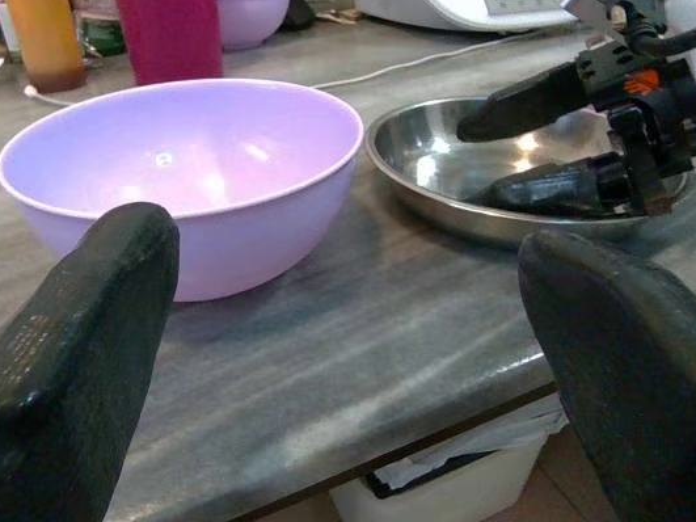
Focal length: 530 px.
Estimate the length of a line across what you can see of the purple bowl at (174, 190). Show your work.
Real span ~ 12.0 cm
Endpoints: (4, 190), (348, 190)
Span in pixels = 348 - 4 = 344 px
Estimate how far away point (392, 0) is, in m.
0.651
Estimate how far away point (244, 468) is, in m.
0.155
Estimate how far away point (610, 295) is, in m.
0.074
